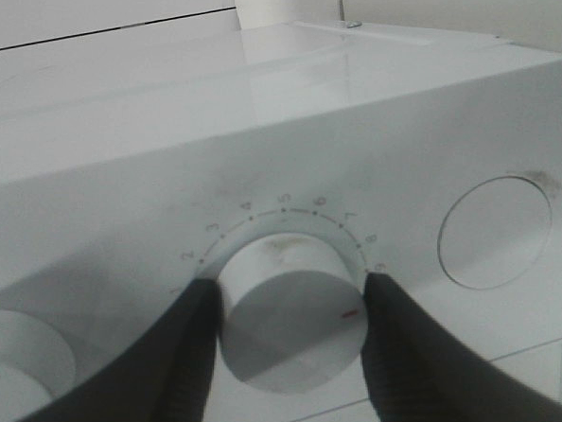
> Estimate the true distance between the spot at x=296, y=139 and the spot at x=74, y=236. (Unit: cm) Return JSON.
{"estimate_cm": 5.5}
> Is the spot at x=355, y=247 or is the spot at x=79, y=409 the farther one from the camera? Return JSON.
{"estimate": "spot at x=355, y=247"}
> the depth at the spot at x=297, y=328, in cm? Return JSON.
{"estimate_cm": 10.6}
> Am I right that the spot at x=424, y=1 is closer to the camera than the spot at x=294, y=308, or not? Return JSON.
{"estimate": false}
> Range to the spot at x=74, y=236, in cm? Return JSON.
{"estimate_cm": 10.9}
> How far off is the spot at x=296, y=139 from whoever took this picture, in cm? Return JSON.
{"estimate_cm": 10.7}
